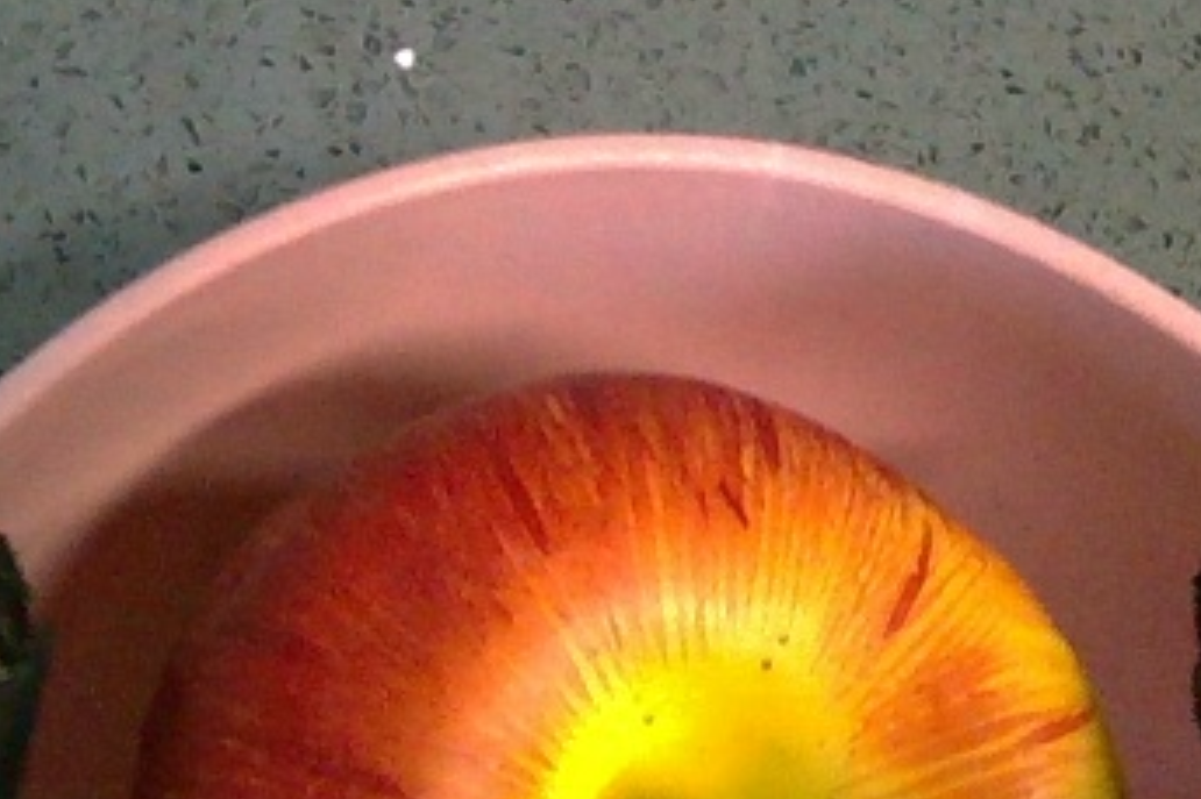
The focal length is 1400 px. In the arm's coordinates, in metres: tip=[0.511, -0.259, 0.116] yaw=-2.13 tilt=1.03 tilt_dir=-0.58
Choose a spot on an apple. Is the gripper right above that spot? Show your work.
Apple: pixel (633, 751)
Spot straight below the gripper: (583, 553)
Offset right in the picture ≈ 0.001 m
Offset up in the picture ≈ -0.016 m
Picture right, in the arm's axes = (cos(yaw), sin(yaw)) = (cos(-2.13), sin(-2.13)) = (-0.531, -0.848)
Picture up, in the arm's axes = (-sin(yaw), cos(yaw)) = (0.848, -0.531)
Move = offset right * picture right + offset up * picture up = 0.001 * (-0.531, -0.848) + (-0.016) * (0.848, -0.531) = (-0.014, 0.008) m
New position = tip + move = (0.511, -0.259) + (-0.014, 0.008) = (0.497, -0.251) m
Length of the move = sqrt((-0.014)^2 + 0.008^2) = 0.016 m
Lined up (within 0.02 m)? 0.016 < 0.02, so yes
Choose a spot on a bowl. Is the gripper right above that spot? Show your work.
Bowl: pixel (745, 259)
Spot straight below the gripper: (583, 553)
Offset right in the picture ≈ 0.015 m
Offset up in the picture ≈ 0.026 m
Picture right, in the arm's axes = (cos(yaw), sin(yaw)) = (cos(-2.13), sin(-2.13)) = (-0.531, -0.848)
Picture up, in the arm's axes = (-sin(yaw), cos(yaw)) = (0.848, -0.531)
Move = offset right * picture right + offset up * picture up = 0.015 * (-0.531, -0.848) + 0.026 * (0.848, -0.531) = (0.014, -0.027) m
New position = tip + move = (0.511, -0.259) + (0.014, -0.027) = (0.525, -0.286) m
Length of the move = sqrt(0.014^2 + (-0.027)^2) = 0.030 m
Lined up (within 0.02 m)? 0.030 >= 0.02, so no
